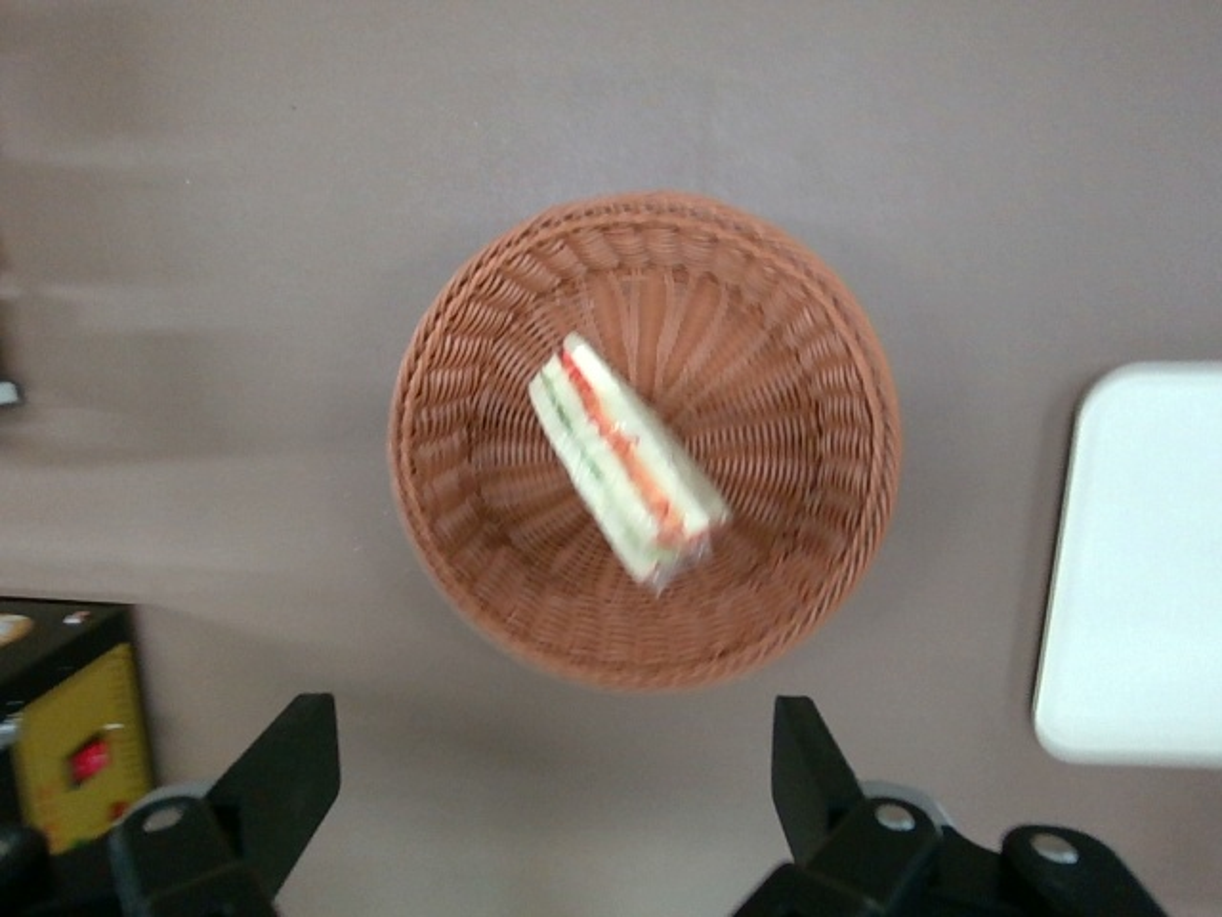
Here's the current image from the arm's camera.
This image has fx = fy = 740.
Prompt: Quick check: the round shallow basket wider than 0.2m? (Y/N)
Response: Y

